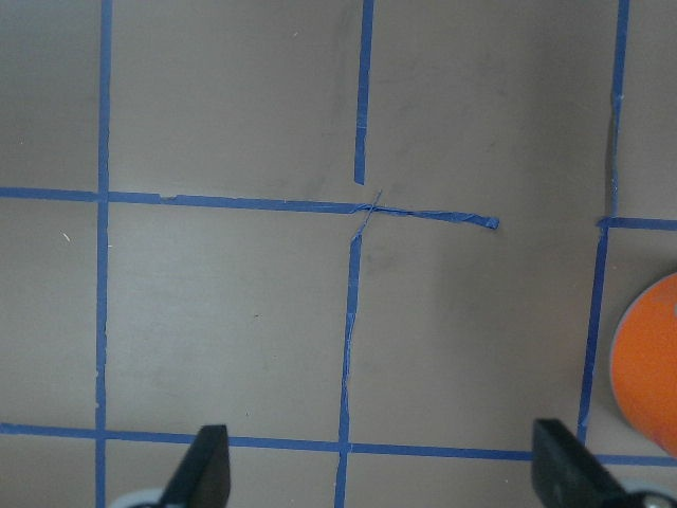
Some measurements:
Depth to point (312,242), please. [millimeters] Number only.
471
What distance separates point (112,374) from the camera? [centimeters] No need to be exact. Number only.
48
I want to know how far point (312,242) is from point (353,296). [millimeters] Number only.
66
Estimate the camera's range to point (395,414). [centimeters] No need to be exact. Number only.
49
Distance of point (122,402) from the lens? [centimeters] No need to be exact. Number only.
49
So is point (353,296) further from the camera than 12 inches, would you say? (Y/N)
Y
